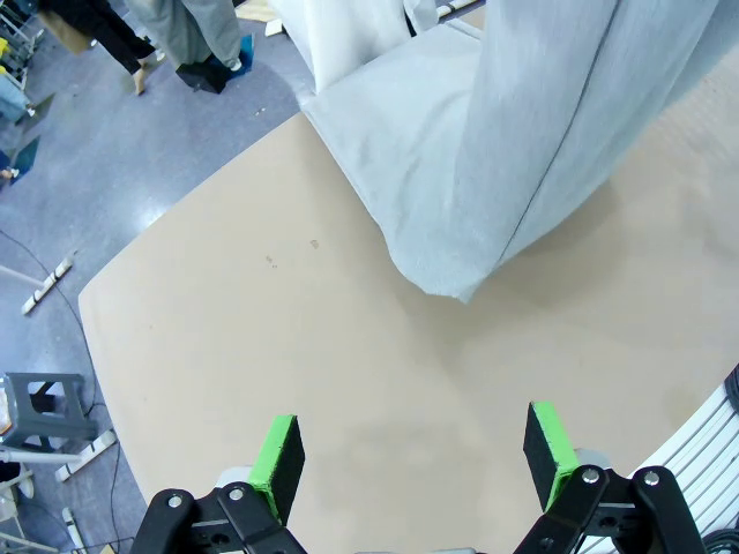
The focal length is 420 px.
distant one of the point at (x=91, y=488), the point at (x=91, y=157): point at (x=91, y=157)
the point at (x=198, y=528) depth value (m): 0.1
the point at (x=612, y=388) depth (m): 0.4
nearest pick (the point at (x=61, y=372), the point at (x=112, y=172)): point at (x=61, y=372)
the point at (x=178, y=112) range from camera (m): 1.8
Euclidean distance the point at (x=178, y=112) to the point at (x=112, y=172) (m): 0.5
